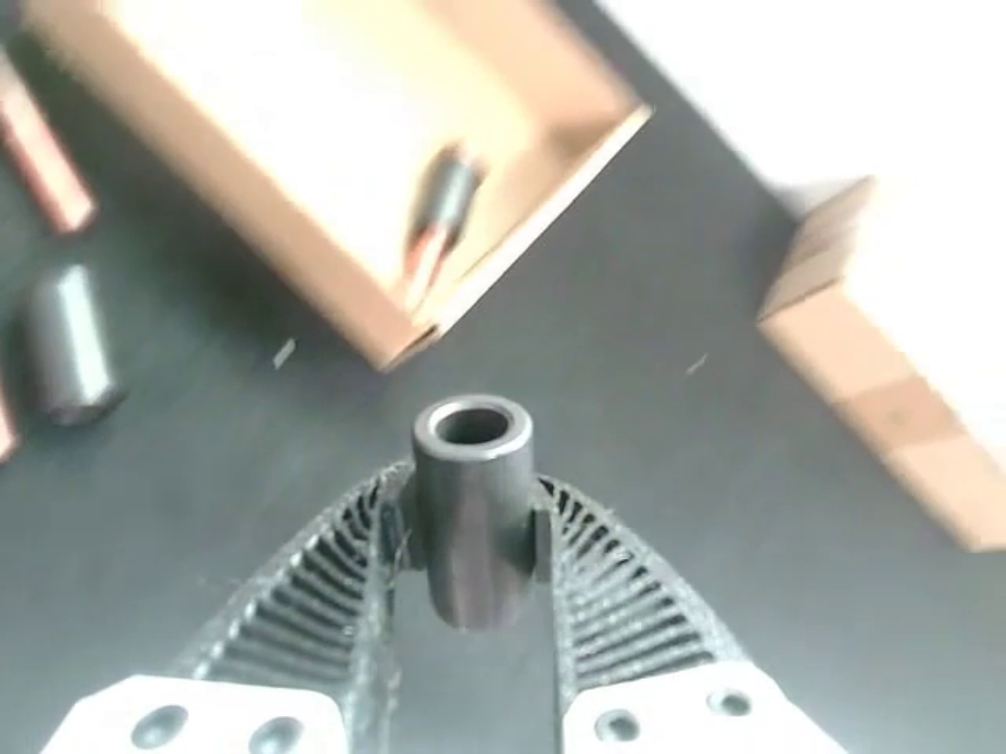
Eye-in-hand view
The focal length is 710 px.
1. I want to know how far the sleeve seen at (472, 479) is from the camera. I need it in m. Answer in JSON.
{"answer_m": 0.108}
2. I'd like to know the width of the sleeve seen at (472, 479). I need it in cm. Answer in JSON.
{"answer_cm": 2.2}
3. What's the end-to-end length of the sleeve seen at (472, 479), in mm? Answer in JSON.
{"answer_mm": 41}
